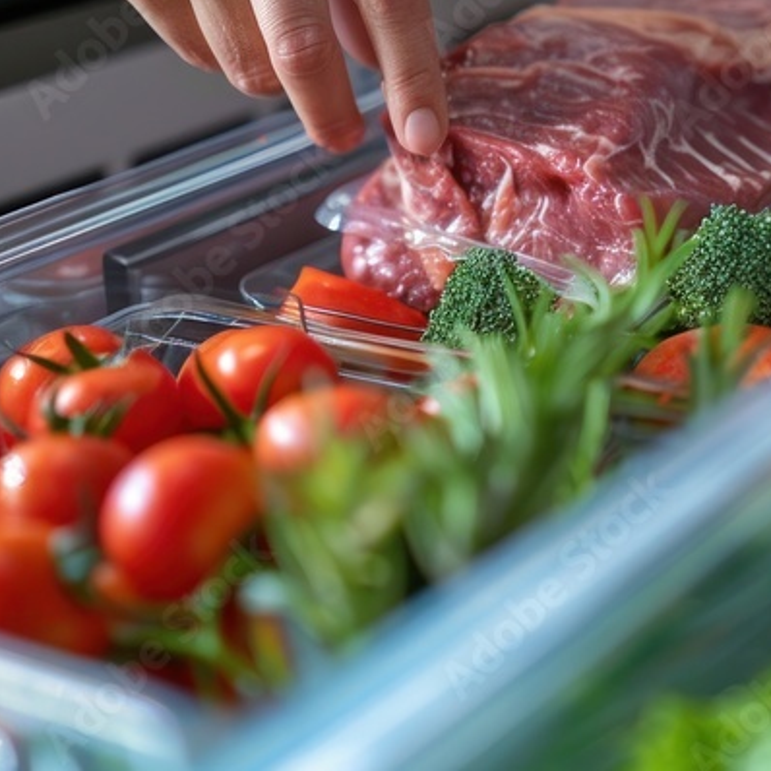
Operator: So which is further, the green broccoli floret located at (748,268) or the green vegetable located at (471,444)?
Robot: green broccoli floret
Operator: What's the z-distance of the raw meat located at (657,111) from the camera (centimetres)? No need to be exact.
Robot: 98
